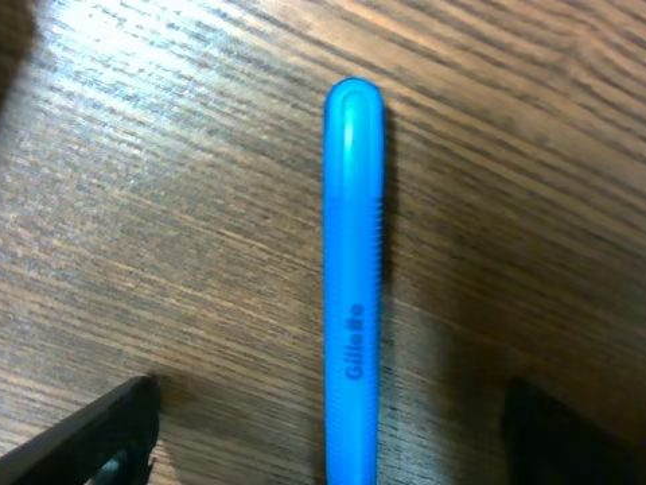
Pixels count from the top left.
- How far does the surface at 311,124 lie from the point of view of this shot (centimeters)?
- 8.3 cm
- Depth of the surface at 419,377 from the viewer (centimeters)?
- 10.0 cm
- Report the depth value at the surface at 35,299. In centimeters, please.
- 9.4 cm
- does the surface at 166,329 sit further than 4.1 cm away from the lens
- Yes
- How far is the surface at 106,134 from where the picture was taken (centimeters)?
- 8.4 cm
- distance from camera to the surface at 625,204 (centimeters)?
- 8.8 cm
